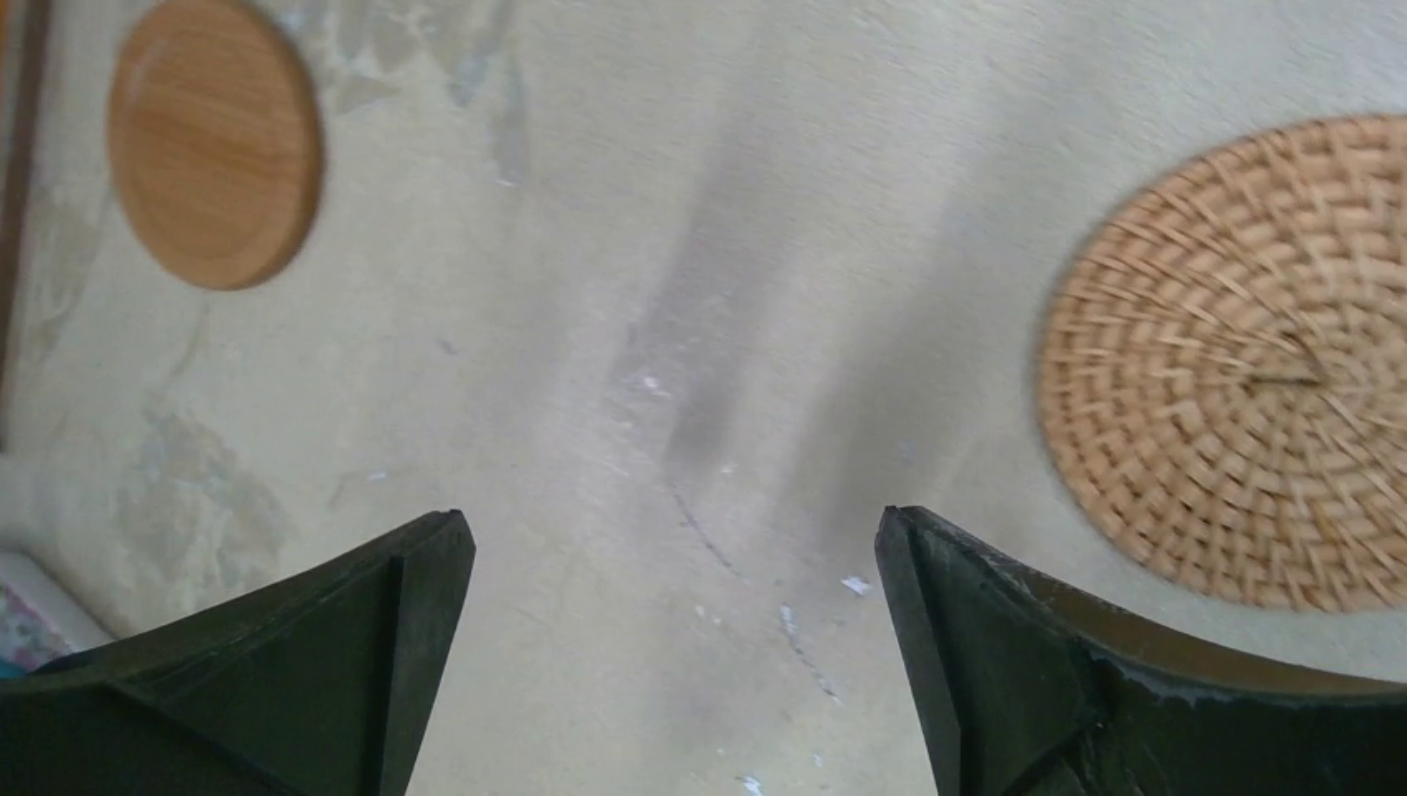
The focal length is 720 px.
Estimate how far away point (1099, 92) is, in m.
0.15
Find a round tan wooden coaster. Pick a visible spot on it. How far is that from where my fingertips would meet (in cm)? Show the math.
Where the fingertips would meet: pixel (676, 525), depth ≈ 14.8 cm
Round tan wooden coaster: pixel (1223, 390), depth ≈ 14.5 cm
Forward = object depth - fingertip depth = 14.5 - 14.8 = -0.3 cm
Right of the fingertips ≈ 11.2 cm
Down from the fingertips ≈ -2.8 cm
Total distance = √(forward² + right² + down²) = √((-0.3)² + 11.2² + (-2.8)²) = 11.5 cm
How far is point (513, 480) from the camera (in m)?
0.21
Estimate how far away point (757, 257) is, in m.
0.18
